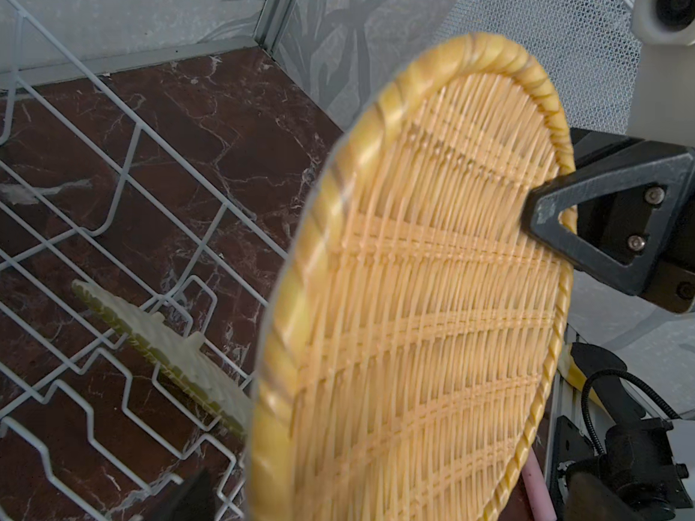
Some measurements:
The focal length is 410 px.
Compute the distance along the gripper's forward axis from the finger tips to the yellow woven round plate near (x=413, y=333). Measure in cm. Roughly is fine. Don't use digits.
Four centimetres
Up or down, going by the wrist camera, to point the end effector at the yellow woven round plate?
Up
